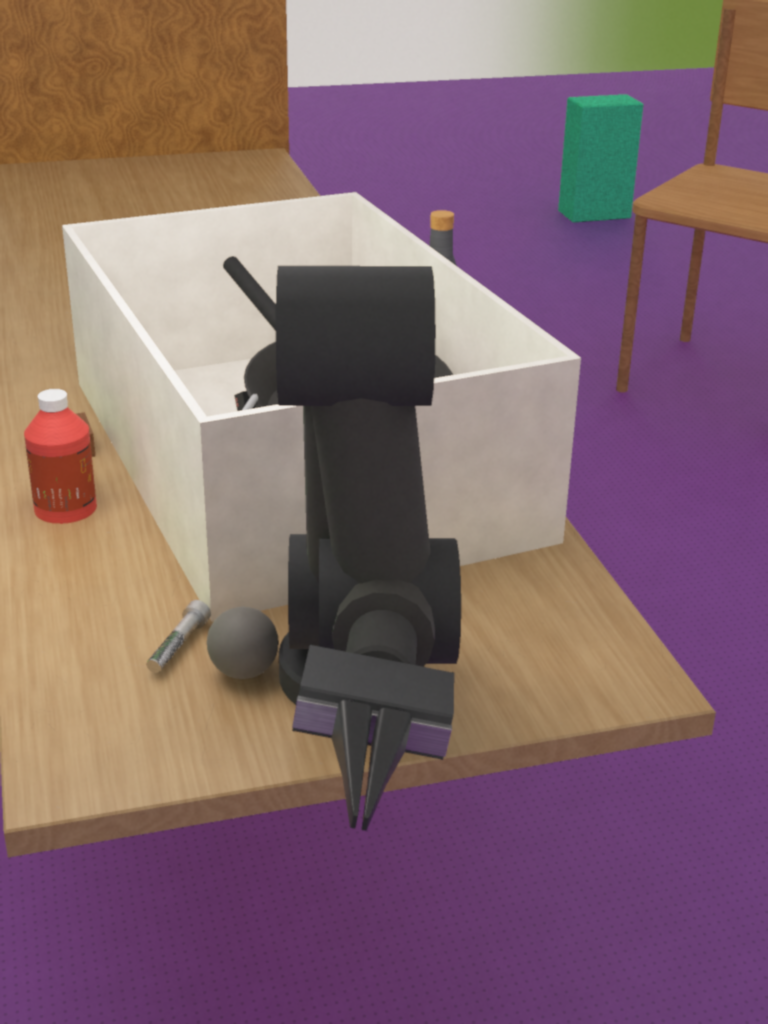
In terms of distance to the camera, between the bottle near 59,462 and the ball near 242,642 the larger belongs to the bottle.
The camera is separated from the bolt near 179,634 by 4.2 ft.
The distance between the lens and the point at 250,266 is 6.0 ft.
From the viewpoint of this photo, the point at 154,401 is 4.6 ft away.
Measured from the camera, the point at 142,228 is 5.7 ft away.
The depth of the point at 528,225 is 14.2 ft.
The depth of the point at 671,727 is 4.0 ft.
